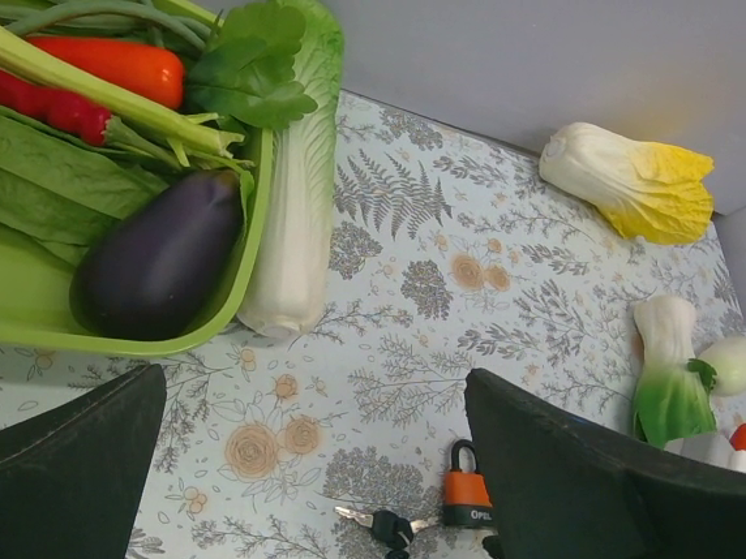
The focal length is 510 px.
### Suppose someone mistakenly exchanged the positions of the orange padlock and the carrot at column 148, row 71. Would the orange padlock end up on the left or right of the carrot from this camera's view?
Left.

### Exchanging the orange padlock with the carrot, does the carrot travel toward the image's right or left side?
Right.

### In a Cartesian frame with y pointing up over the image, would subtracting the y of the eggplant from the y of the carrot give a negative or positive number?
Positive.

